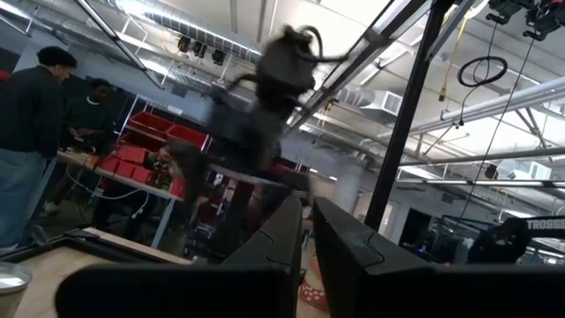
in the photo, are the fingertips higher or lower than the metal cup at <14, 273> higher
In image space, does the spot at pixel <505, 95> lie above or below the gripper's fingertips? above
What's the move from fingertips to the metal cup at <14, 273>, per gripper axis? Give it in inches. left: 13.4 inches, down: 7.5 inches, forward: 7.1 inches
